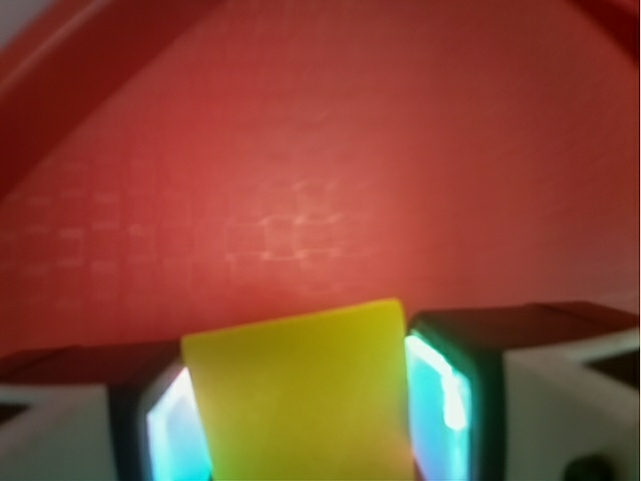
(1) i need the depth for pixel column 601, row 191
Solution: Pixel column 601, row 191 appears at a camera distance of 100mm.
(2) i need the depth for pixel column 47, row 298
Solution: Pixel column 47, row 298 appears at a camera distance of 85mm.
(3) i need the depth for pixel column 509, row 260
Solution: Pixel column 509, row 260 appears at a camera distance of 94mm.
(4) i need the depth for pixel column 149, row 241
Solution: Pixel column 149, row 241 appears at a camera distance of 89mm.
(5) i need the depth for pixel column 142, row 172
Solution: Pixel column 142, row 172 appears at a camera distance of 90mm.
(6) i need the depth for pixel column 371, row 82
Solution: Pixel column 371, row 82 appears at a camera distance of 99mm.
